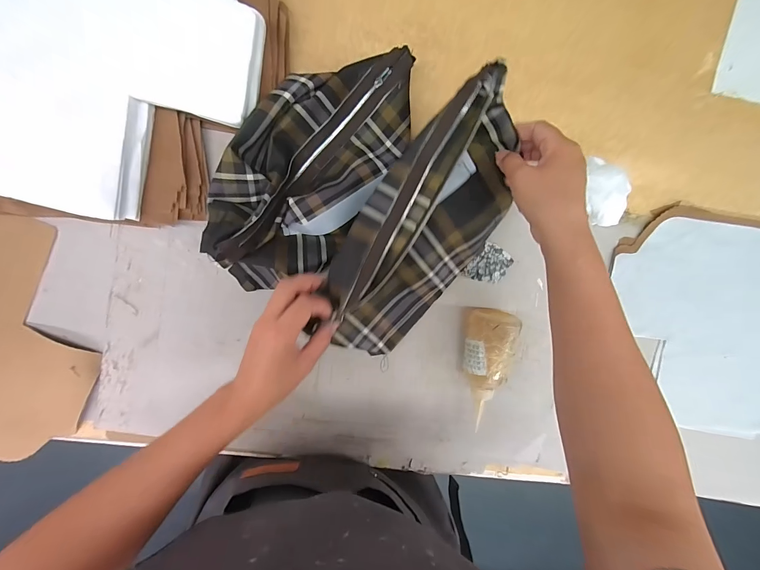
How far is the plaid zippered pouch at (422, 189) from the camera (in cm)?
36.5
